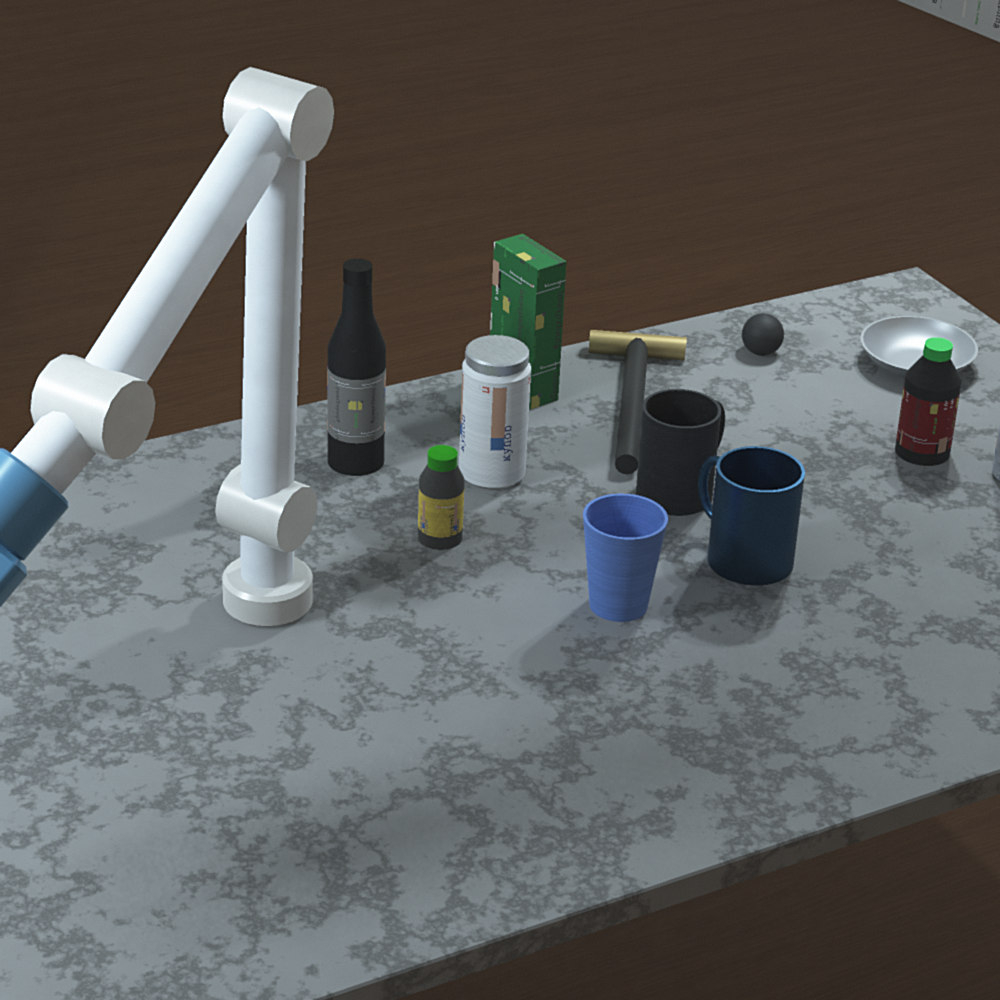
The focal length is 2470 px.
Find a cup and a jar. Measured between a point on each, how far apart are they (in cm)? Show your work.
Cup: pixel (622, 553), depth ≈ 232.4 cm
Jar: pixel (494, 412), depth ≈ 251.7 cm
Offset across the image ≈ 18.5 cm
Depth offset = 251.7 - 232.4 = 19.3 cm
Total distance = √(offset across the image² + depth offset²) = √(18.5² + 19.3²) = 26.7 cm
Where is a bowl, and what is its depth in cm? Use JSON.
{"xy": [908, 338], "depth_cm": 287.3}
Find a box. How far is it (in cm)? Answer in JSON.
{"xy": [531, 308], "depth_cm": 265.6}
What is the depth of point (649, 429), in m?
2.51
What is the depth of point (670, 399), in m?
2.56
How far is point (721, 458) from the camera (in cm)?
243.3
